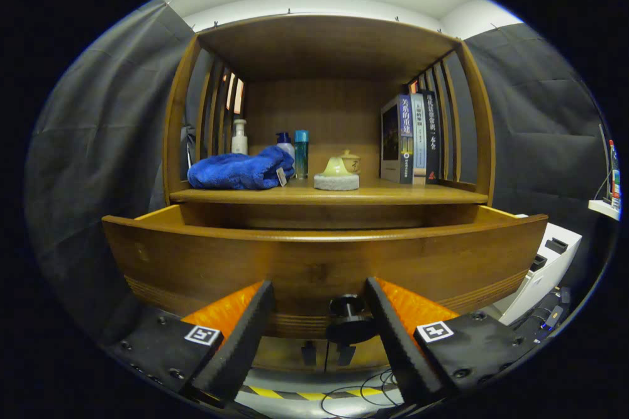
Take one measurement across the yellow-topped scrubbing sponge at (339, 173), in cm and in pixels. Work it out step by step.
True size ≈ 6.3 cm
Edges: (319, 173), (356, 173)
Size in pixels = 356 − 319 = 37 px
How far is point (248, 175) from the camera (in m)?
0.30
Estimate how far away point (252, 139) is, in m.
0.61
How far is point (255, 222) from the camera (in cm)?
44.9
